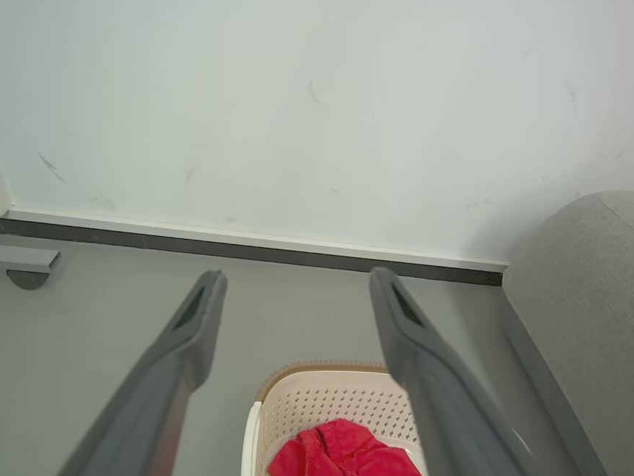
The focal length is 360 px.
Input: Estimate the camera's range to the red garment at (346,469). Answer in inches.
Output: 18.0 inches, roughly.
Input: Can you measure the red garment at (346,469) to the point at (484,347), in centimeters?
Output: About 40.9 centimeters apart.
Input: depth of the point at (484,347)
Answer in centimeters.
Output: The camera is 72.6 centimeters from the point at (484,347).
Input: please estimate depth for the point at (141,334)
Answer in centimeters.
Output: About 59.5 centimeters.
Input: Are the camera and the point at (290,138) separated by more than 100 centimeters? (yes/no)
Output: no
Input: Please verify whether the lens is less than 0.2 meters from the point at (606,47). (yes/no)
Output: no
